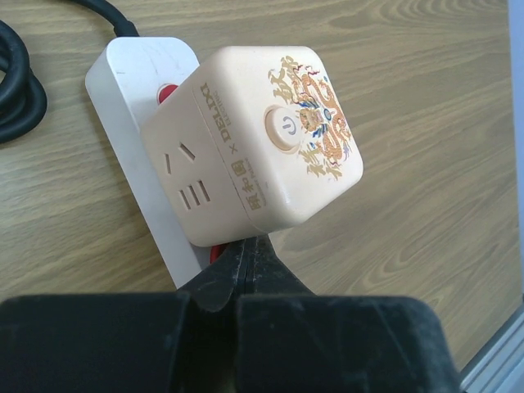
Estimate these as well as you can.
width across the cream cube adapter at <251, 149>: 6.8 centimetres.
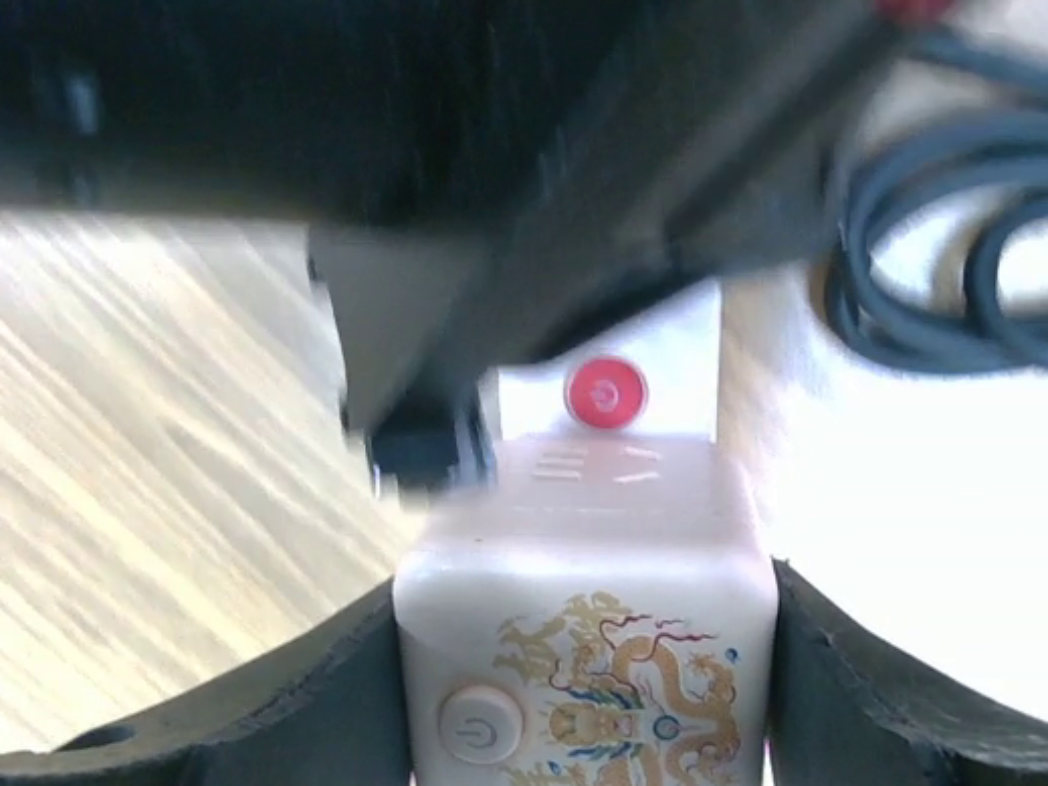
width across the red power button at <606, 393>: 1.6 centimetres.
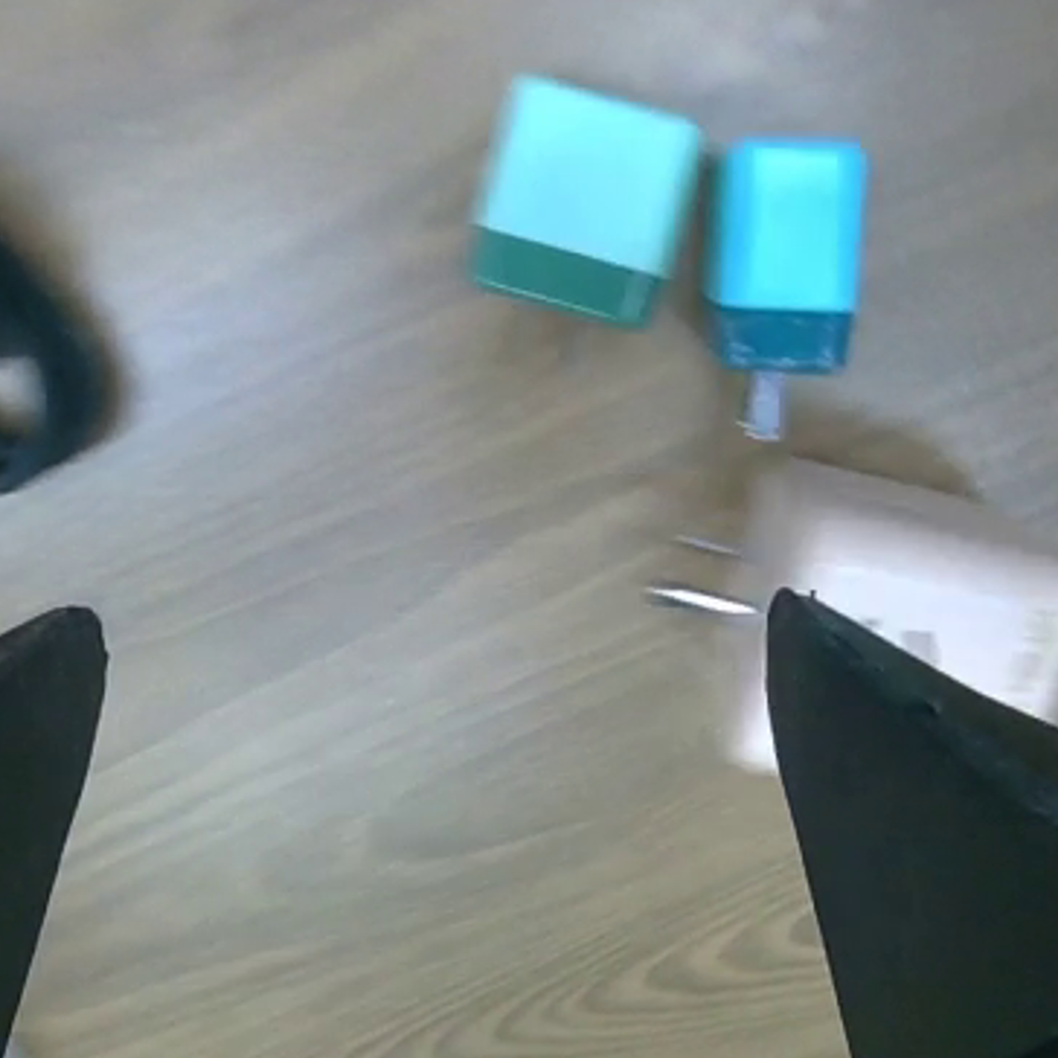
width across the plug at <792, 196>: 2.8 centimetres.
